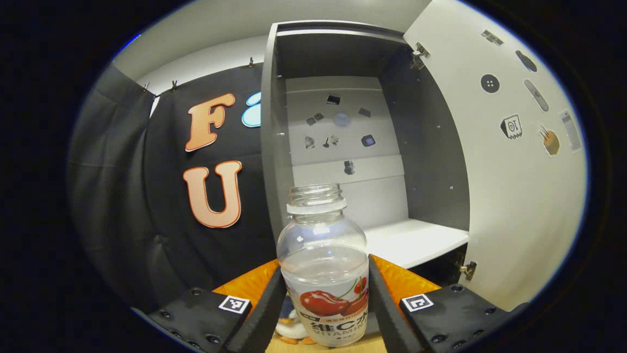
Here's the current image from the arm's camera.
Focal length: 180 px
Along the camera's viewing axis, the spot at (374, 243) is 37.3 cm out.
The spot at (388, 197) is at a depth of 53.1 cm.
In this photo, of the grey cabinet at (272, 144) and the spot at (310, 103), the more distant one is the spot at (310, 103).
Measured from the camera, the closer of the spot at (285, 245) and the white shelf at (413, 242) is the spot at (285, 245).
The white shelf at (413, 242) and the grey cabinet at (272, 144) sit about 36.1 cm from each other.
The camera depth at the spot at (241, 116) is 75.4 cm.
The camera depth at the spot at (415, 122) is 42.6 cm.
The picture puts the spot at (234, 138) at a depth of 73.5 cm.
